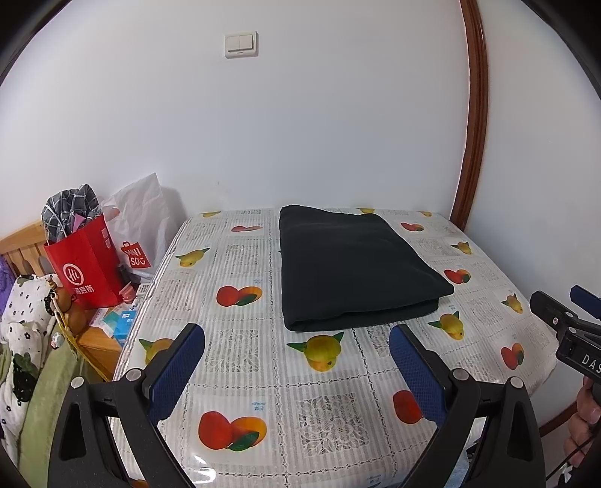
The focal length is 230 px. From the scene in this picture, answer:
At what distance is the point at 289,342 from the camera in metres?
0.318

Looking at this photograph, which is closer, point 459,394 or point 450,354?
point 459,394

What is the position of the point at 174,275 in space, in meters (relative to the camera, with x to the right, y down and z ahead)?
(-0.255, 0.036, 0.435)

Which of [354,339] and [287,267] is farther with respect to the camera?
[287,267]

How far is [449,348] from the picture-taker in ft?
0.959

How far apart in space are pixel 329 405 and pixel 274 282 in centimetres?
24.4

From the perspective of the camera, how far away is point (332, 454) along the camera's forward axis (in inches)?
7.26

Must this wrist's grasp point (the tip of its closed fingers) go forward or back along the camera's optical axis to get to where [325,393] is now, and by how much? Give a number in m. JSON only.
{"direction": "forward", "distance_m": 0.122}

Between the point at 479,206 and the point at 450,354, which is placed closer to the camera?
the point at 450,354

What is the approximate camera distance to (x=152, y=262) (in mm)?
597

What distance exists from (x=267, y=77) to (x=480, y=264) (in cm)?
74.9

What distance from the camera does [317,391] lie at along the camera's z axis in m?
0.255

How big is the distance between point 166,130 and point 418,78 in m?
0.751

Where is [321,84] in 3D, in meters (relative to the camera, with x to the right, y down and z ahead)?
(0.064, -0.448, 0.467)

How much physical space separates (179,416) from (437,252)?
64.1cm

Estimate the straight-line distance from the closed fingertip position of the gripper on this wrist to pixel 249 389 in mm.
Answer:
190

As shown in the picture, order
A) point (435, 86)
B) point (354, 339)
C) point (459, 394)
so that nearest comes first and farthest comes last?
point (459, 394) < point (354, 339) < point (435, 86)

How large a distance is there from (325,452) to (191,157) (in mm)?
713

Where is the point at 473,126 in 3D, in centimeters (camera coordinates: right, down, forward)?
(58.9, -44.1, 50.1)

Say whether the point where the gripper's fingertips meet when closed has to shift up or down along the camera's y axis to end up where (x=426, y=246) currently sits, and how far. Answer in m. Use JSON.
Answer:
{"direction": "up", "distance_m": 0.066}

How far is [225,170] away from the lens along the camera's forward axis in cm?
60.5

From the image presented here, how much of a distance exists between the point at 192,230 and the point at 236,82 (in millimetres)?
425

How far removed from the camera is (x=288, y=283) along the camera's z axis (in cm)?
38.1

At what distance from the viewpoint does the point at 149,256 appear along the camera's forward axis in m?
0.585

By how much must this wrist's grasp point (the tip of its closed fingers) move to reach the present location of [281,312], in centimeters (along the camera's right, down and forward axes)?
(-2.5, 5.2, 23.6)

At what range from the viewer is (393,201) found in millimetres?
694

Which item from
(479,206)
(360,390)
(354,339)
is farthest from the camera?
(479,206)
